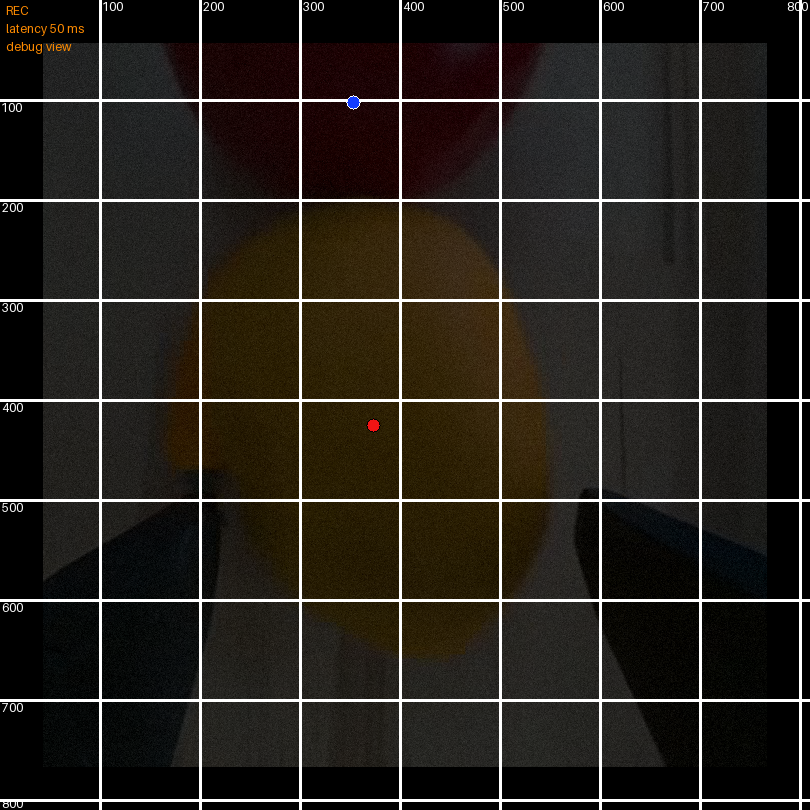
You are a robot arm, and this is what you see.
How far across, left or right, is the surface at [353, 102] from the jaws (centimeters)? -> 1.0 cm to the left
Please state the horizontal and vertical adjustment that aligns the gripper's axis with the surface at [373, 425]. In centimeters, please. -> 0.7 cm to the left, 1.8 cm up
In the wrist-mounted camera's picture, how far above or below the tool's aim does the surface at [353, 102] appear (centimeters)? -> 6.5 cm up
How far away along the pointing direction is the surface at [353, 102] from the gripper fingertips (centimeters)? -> 1.6 cm
